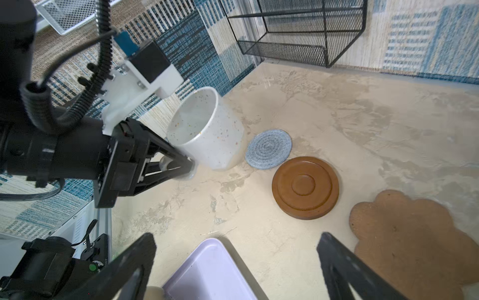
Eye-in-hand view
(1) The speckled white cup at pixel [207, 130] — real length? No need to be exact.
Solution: 12 centimeters.
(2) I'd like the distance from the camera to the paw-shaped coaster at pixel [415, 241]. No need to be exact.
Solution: 20 centimeters.
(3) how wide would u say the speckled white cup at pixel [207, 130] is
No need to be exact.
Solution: 8 centimeters.
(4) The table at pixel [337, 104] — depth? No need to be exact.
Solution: 38 centimeters.
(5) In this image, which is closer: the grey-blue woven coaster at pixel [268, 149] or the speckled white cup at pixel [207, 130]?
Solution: The speckled white cup.
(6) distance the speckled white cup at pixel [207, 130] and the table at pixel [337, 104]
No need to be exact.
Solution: 33 centimeters.
